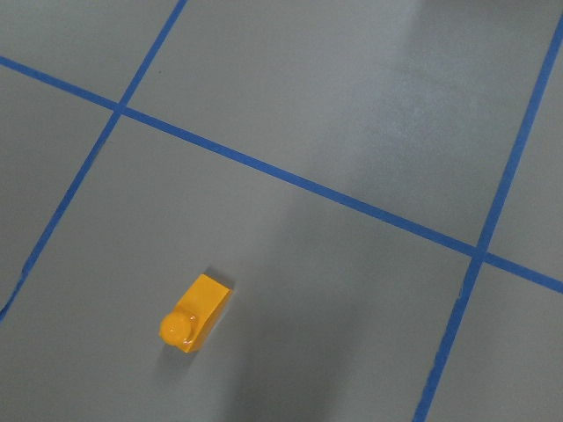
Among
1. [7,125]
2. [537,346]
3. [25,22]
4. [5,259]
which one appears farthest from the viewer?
[25,22]

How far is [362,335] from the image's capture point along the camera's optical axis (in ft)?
1.225

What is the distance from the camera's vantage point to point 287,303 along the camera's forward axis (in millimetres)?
386

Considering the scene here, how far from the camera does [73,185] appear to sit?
432 mm

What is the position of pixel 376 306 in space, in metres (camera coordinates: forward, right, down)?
(0.378, 0.089, 0.091)

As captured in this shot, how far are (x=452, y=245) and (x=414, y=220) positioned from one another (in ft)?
0.137

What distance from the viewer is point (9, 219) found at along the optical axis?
43.0 cm

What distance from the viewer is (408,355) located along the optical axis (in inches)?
14.42

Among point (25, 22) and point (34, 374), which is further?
point (25, 22)

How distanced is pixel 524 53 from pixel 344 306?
32.5cm

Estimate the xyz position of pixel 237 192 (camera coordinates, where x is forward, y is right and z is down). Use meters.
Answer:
(0.416, -0.046, -0.017)

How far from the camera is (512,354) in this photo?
35.9 cm

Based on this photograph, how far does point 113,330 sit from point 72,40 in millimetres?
338

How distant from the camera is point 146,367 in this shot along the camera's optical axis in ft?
1.258

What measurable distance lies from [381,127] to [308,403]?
10.85 inches

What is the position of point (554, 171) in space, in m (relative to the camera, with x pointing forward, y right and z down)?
(0.393, 0.265, -0.037)

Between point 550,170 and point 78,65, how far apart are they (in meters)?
0.517

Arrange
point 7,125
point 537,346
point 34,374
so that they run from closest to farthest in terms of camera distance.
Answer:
point 537,346 → point 34,374 → point 7,125

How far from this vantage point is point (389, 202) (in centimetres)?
40.0

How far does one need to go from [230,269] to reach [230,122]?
15.6cm

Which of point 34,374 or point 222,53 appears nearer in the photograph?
point 34,374

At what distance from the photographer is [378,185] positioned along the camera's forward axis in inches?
15.93

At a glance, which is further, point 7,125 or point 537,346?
point 7,125
